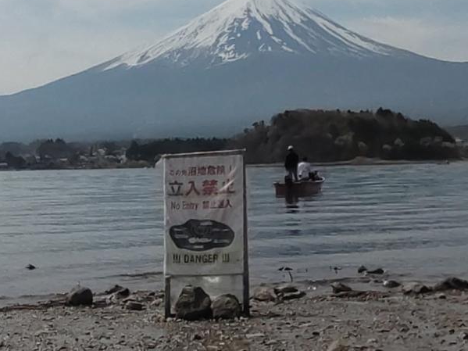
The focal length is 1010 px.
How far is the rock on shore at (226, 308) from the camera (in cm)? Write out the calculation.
Opposite edges: (211, 306), (241, 306)
Real span ≈ 28.9 cm
Apparent span = 241 - 211 = 30 px
Distance = focal length * real span / apparent span = 1010 * 28.9 / 30 = 973.0 cm
